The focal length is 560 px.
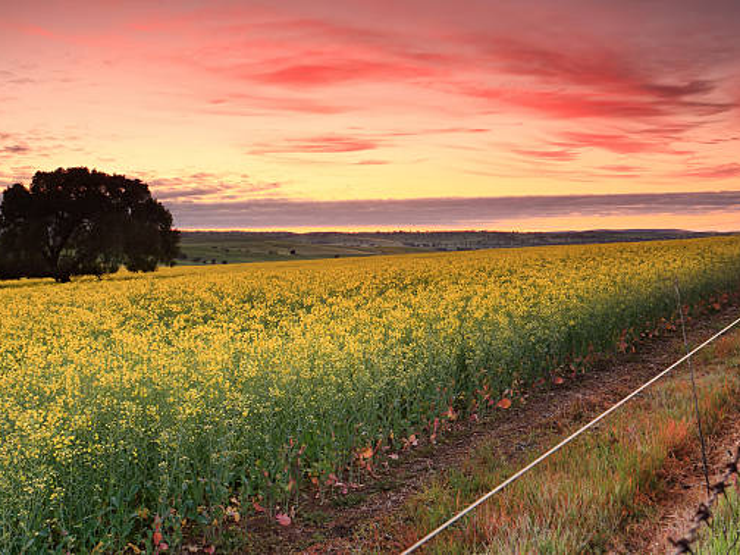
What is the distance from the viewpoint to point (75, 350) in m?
10.2

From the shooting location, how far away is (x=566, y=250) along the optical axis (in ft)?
192

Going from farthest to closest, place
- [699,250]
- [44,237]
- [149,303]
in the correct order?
[44,237]
[699,250]
[149,303]

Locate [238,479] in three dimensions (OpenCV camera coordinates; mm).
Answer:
(-1601, 2456, 6694)

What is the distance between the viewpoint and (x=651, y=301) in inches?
634

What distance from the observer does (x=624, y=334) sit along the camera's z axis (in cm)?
1464

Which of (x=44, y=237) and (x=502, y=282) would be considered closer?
(x=502, y=282)

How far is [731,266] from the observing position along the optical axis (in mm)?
24221

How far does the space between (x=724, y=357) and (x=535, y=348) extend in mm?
4126

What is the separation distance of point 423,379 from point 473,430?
111 centimetres

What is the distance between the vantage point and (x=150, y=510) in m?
5.76

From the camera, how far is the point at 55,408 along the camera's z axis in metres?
5.67

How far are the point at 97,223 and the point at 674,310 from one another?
137 feet

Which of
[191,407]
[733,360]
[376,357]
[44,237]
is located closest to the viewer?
[191,407]

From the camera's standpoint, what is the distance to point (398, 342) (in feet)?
32.9

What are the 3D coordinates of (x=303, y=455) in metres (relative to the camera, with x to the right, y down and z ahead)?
(-0.88, 2.33, 7.23)

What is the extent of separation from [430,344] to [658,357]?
23.2ft

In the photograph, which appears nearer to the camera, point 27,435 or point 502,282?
point 27,435

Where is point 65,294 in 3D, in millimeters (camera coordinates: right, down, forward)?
(-13169, 735, 23505)

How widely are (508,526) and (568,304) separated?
9382 millimetres

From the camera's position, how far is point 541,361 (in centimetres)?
1129

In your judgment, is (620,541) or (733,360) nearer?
(620,541)

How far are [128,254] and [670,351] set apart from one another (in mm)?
40923
